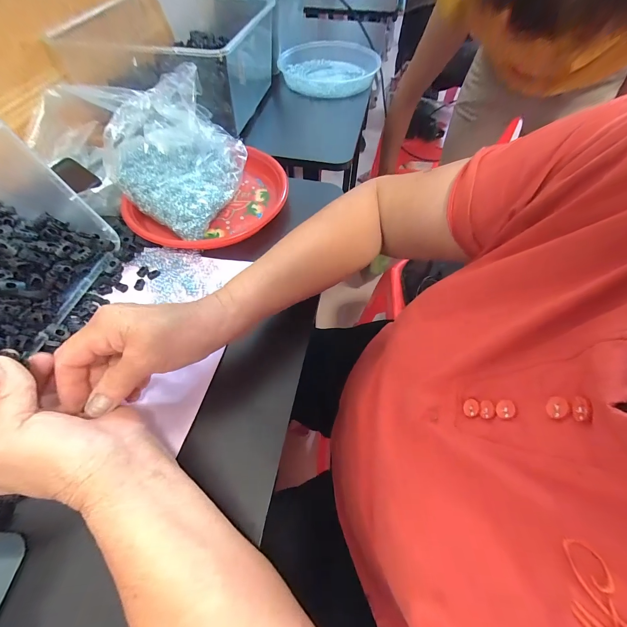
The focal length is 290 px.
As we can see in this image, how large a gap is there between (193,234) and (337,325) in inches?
32.18

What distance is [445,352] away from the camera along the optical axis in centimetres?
22.3

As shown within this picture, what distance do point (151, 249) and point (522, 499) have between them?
44.8 centimetres

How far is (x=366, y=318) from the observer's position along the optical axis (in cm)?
113.6

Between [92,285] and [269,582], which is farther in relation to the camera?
[92,285]

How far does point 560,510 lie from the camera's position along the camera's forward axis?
0.14 meters

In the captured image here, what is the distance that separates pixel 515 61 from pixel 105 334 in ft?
2.66

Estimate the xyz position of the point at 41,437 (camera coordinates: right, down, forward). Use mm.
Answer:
(-165, 75, 174)

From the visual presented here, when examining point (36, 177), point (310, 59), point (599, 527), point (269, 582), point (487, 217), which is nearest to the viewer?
point (599, 527)

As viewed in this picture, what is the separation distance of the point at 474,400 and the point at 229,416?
22.5 cm

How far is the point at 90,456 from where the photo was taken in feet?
0.59

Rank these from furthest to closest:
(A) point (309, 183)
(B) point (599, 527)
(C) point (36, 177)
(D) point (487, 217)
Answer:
(A) point (309, 183), (C) point (36, 177), (D) point (487, 217), (B) point (599, 527)

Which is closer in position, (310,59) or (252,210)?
(252,210)

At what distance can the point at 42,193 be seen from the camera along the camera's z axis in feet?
1.07

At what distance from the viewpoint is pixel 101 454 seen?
0.602 feet

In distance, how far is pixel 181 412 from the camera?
286 mm

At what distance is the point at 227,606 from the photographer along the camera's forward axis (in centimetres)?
16.9

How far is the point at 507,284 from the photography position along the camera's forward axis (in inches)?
8.03

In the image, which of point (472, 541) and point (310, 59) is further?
point (310, 59)

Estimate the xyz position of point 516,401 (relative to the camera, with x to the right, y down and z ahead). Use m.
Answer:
(0.128, 0.055, 0.181)

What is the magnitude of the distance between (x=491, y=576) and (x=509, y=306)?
0.15 metres

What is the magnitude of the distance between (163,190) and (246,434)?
1.114 ft

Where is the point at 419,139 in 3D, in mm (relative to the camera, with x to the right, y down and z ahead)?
(393, -646, 1067)
